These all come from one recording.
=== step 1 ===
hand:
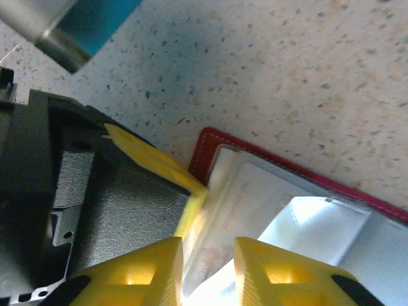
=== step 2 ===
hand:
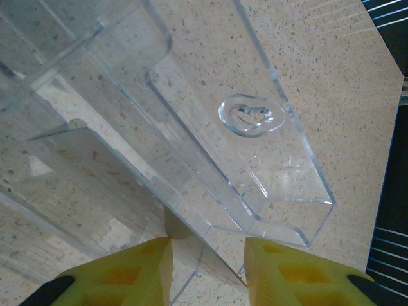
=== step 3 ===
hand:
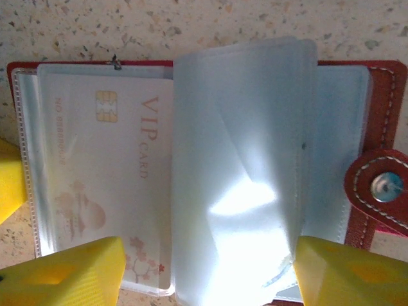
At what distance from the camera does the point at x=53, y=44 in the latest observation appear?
10.9 cm

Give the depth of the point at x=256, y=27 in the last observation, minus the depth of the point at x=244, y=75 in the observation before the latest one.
-11.1 cm

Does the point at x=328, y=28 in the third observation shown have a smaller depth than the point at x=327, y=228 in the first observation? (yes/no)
yes

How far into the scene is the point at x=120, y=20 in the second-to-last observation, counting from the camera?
13.9 cm

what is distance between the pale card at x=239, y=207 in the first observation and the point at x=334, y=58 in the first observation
8.2 cm

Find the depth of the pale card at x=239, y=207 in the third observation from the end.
13.2 cm

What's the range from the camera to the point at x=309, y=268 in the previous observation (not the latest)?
6.9 cm

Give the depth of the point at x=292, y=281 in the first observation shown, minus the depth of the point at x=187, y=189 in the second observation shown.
-10.5 cm

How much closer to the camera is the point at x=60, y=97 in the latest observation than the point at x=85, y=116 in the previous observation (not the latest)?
3.5 cm

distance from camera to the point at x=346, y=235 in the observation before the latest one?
35.4 cm

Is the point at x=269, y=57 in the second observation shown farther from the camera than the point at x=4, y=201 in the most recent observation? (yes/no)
yes

